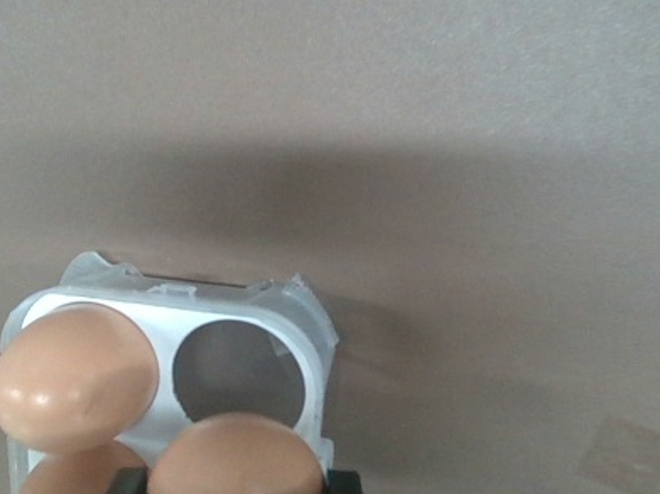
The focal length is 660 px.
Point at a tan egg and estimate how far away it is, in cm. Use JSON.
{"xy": [75, 378], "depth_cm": 18.0}
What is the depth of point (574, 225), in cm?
19.2
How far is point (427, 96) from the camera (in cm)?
19.2
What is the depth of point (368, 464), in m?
0.22
